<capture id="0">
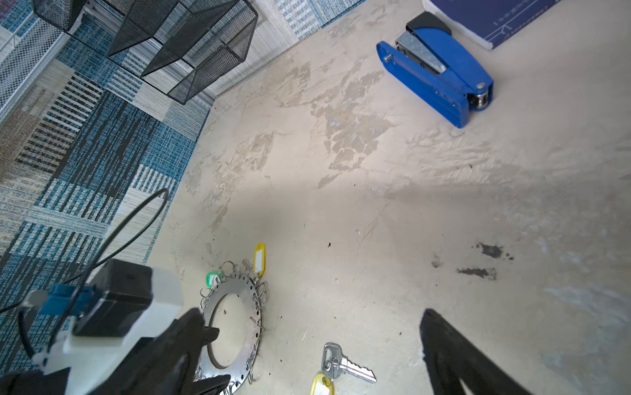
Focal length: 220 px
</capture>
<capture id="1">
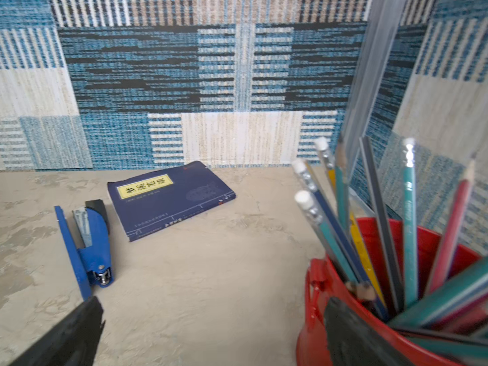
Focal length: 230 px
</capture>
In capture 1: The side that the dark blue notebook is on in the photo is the left.
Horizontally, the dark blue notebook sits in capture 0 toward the right.
